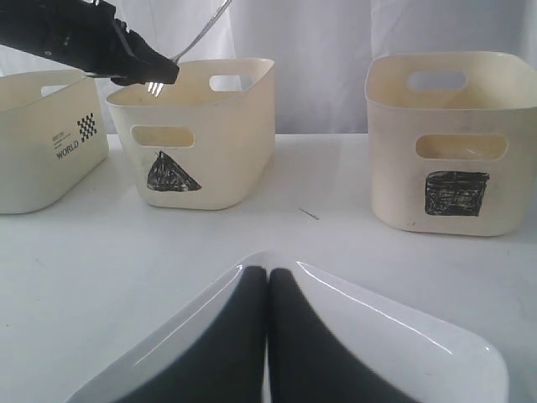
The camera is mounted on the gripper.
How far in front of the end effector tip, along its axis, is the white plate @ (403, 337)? Along where the gripper points, the separation between its tips and the white plate @ (403, 337) is 175 mm.
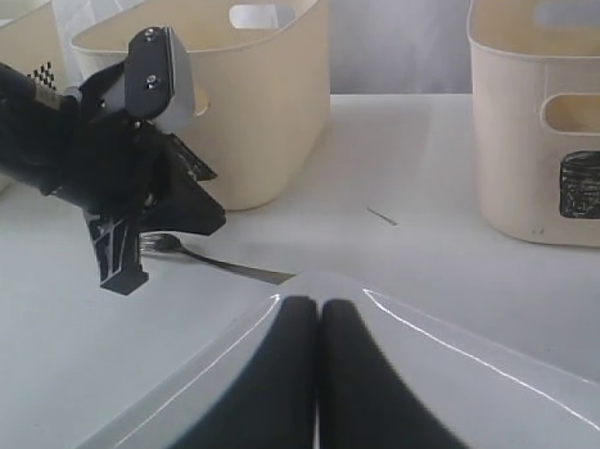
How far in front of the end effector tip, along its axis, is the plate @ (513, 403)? Along where the gripper points, the separation between its tips and the plate @ (513, 403) is 177 mm.
